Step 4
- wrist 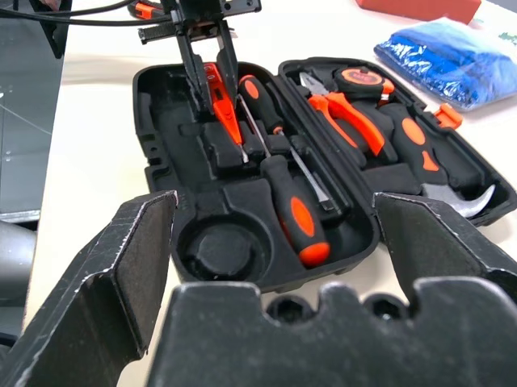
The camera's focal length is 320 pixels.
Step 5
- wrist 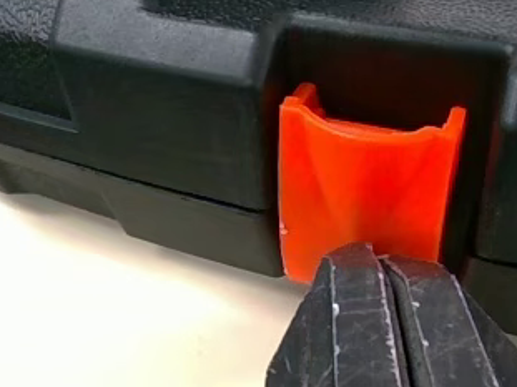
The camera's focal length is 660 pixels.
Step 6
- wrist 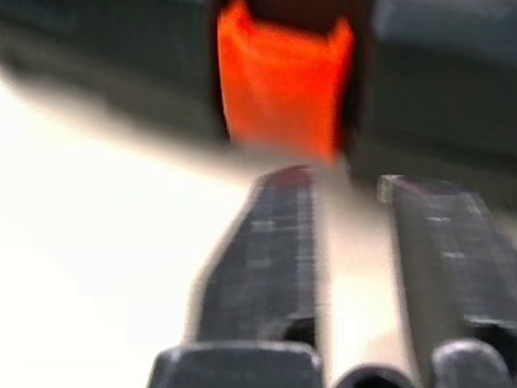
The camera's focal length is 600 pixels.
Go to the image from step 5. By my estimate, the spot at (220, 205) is 12.6 cm from the camera.
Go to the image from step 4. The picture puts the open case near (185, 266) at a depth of 18.8 cm.
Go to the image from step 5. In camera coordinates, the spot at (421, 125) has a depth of 10.2 cm.
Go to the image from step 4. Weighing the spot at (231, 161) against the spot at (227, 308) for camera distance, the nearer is the spot at (227, 308).
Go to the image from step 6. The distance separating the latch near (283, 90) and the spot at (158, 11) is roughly 3.4 cm.
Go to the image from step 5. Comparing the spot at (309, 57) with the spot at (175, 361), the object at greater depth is the spot at (175, 361).
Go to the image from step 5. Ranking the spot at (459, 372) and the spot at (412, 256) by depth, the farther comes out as the spot at (412, 256).
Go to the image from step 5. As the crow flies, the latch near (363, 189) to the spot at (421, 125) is 1.5 cm.
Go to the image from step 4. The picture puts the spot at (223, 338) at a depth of 4.2 cm.
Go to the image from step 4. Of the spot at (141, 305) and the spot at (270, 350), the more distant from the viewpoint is the spot at (141, 305).
